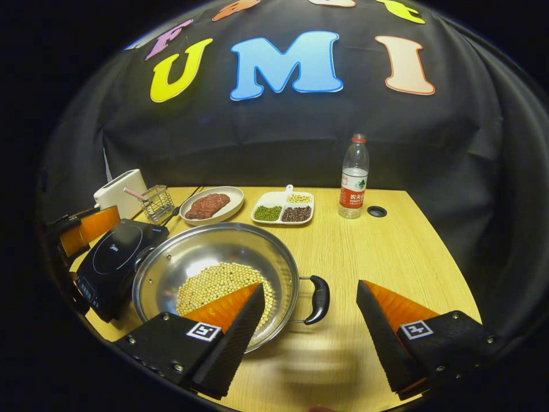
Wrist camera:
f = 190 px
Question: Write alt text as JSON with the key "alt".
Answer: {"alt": "Robot gripper over a wooden table with a metal pan, plates of food and a bottle, in front of a dark backdrop with colorful letters"}

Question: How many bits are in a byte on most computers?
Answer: Eight

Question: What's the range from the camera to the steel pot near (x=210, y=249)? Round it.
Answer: Somewhere near 34 cm.

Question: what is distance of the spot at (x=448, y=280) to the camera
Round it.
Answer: About 20 cm.

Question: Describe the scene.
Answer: A two-jawed gripper with orange and black fingers reaches over a light wooden table, seen through a wide-angle lens. On the table are a metal pan holding small yellowish pieces, a plate of reddish-brown food, a sectioned dish, a wire basket, a black cooktop-like device and a plastic bottle. Colorful letters hang on a dark cloth behind it all.

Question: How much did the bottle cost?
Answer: Can't tell from the photo.

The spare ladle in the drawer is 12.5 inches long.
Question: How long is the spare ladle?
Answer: 12.5 inches

